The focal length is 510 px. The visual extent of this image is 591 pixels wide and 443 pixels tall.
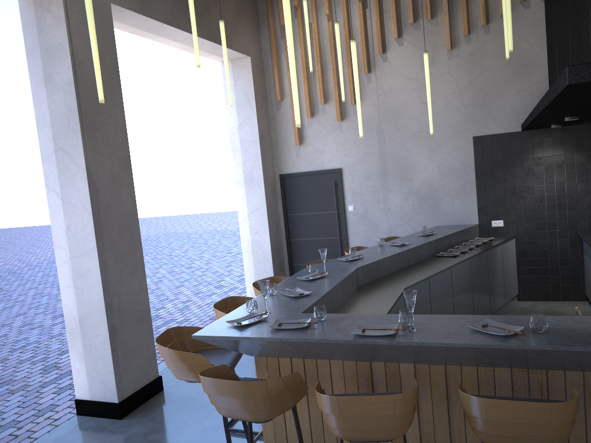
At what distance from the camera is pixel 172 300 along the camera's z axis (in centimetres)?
943

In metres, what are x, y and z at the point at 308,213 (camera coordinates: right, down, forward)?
(0.20, -0.13, 8.00)

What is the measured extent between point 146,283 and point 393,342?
10.1 feet

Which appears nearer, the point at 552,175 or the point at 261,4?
the point at 552,175

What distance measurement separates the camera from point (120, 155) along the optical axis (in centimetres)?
484

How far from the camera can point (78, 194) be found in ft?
14.7

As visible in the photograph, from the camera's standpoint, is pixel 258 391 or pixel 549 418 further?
pixel 258 391

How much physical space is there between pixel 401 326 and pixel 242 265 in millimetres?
9794

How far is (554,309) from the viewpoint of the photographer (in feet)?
21.4

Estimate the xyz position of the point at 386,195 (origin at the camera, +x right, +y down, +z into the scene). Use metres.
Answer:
(1.34, -0.39, 7.52)

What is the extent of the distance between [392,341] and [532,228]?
4.91m

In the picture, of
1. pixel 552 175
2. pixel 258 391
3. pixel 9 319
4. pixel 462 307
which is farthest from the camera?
pixel 9 319

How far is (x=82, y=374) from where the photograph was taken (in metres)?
4.74

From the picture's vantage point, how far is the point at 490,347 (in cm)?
256

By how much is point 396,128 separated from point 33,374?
18.8 ft

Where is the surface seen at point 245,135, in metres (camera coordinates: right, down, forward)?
(-0.76, -1.30, 7.74)

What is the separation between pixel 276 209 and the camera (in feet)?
26.5

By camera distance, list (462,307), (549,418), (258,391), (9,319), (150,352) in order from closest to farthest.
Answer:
(549,418)
(258,391)
(150,352)
(462,307)
(9,319)

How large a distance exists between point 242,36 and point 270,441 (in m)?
5.77

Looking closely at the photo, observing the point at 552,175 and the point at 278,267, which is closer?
the point at 552,175

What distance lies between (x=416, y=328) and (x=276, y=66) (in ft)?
19.0

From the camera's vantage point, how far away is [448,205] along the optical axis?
23.7 feet

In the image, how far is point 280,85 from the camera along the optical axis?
7.88 m
